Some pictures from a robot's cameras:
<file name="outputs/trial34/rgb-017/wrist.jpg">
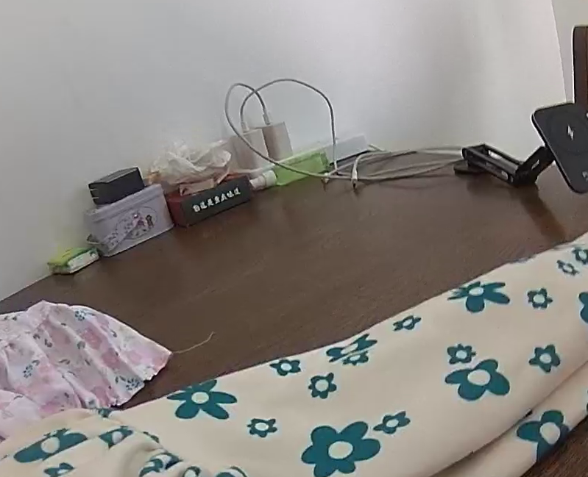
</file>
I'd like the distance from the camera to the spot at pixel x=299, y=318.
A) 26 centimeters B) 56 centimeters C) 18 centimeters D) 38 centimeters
D

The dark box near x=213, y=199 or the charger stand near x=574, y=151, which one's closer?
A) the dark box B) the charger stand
B

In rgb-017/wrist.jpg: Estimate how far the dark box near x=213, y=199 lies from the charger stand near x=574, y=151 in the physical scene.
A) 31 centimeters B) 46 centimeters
B

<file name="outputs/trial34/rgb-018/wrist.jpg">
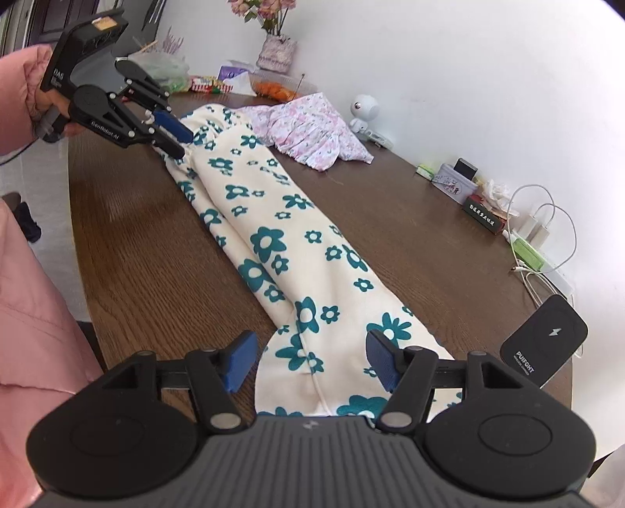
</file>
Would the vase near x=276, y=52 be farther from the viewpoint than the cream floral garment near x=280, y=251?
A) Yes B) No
A

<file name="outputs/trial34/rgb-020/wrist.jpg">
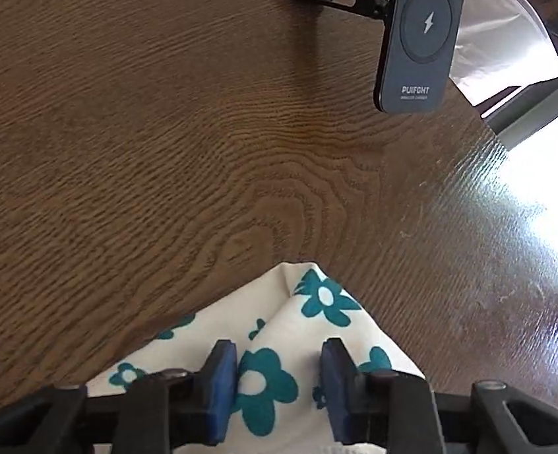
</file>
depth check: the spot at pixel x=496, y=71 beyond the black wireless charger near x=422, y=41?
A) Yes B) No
A

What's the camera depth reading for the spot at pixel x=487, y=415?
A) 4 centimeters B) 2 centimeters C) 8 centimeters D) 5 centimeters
C

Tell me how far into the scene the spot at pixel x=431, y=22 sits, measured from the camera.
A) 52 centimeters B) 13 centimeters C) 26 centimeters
C

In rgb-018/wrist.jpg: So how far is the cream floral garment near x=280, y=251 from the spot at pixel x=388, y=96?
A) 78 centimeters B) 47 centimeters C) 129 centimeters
A

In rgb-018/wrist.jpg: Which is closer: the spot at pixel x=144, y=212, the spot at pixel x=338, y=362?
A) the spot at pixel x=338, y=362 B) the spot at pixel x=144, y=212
A

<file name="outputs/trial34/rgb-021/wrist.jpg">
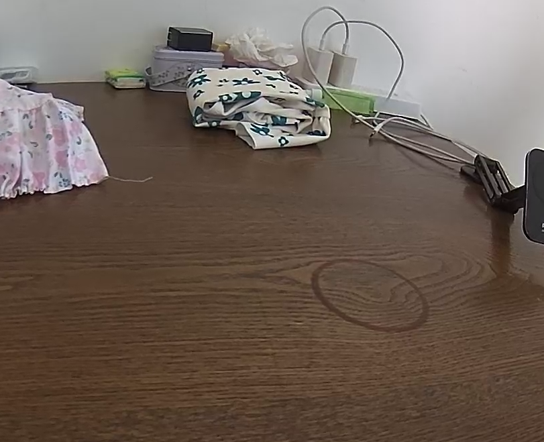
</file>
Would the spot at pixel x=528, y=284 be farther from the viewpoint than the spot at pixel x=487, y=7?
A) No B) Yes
A

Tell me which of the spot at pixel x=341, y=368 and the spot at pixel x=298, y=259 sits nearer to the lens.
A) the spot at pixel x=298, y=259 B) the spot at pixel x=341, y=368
B

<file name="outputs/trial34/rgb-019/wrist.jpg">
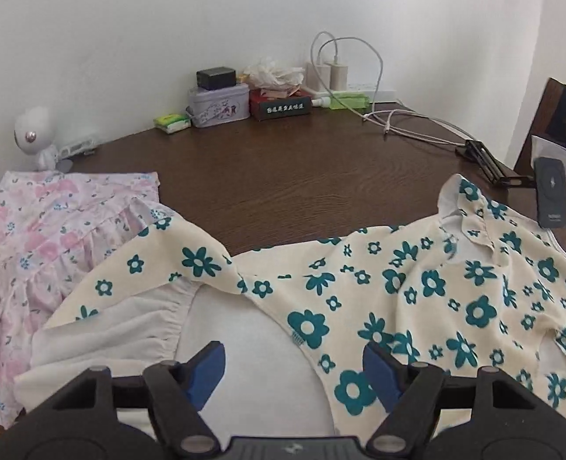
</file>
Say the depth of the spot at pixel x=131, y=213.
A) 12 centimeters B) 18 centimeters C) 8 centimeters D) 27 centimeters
D

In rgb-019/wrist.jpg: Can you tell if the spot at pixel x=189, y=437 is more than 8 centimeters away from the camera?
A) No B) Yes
A

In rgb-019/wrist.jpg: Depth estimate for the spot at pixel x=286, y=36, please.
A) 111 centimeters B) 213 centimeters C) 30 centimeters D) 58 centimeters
D

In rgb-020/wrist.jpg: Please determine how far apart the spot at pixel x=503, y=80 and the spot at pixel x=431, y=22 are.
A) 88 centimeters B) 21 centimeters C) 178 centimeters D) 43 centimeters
D

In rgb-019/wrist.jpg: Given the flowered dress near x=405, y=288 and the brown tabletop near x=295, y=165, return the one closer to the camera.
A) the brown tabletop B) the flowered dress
B

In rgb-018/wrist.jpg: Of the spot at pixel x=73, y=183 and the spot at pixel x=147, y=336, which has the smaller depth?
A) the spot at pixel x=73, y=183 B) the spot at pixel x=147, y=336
B

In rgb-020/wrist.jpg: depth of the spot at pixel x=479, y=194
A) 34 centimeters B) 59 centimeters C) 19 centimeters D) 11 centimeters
A

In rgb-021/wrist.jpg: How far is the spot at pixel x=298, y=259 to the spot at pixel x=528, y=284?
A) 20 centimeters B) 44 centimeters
A

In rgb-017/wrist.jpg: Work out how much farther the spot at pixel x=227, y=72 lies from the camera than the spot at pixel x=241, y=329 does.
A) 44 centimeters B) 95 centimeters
A

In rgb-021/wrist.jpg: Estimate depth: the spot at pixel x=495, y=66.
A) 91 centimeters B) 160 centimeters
A

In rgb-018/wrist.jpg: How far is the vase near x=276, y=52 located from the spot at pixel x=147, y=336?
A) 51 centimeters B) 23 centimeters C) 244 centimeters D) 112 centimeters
D

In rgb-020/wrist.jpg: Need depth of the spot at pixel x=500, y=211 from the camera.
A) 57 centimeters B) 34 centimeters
B

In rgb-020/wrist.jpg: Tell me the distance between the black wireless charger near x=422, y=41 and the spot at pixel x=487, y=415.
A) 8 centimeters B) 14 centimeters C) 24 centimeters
C

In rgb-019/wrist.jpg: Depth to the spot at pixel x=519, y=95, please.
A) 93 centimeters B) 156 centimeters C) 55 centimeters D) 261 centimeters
A

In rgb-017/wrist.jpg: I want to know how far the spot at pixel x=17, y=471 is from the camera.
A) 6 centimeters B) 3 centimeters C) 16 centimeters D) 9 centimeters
C

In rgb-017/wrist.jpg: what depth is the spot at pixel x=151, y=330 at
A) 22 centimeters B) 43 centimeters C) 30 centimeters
B

